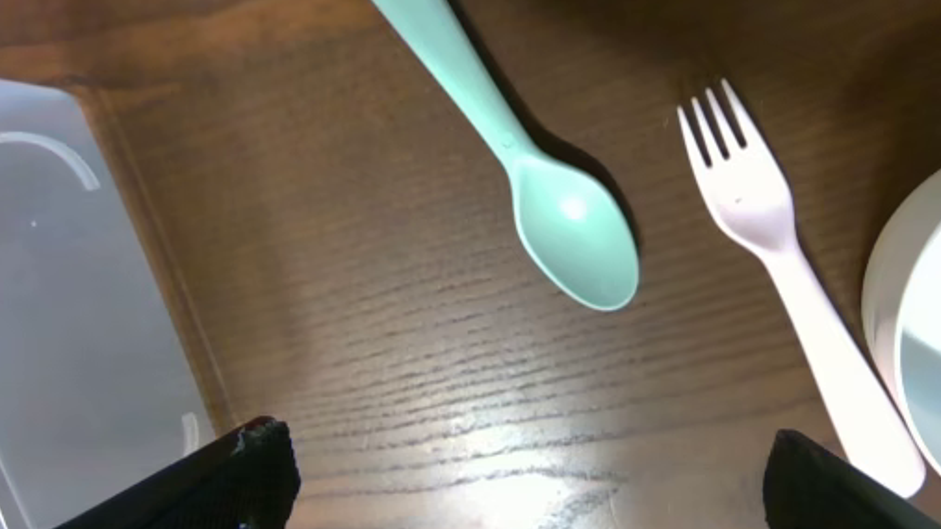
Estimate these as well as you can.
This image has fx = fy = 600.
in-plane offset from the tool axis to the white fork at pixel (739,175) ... 7.0 centimetres to the right; 1.3 centimetres up
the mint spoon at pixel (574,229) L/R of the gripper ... right
